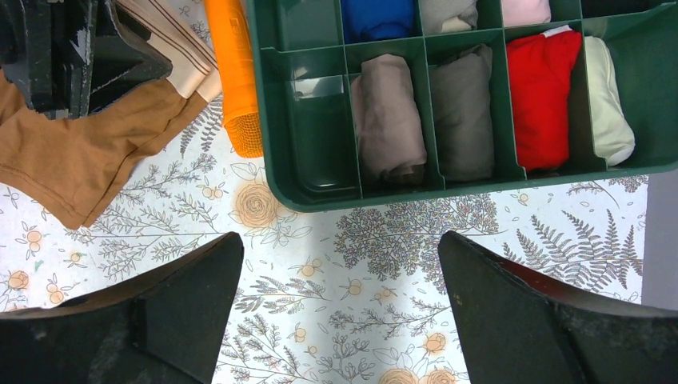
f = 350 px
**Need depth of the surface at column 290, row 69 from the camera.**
It's 29.6 cm away.

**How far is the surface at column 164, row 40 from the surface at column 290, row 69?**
11.6 cm or so.

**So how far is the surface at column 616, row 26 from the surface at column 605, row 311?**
Approximately 31.9 cm.

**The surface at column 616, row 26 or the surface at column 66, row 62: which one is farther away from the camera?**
I'd go with the surface at column 616, row 26.

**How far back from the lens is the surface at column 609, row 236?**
32.6 cm from the camera.

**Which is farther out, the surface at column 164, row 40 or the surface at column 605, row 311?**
The surface at column 164, row 40, by depth.

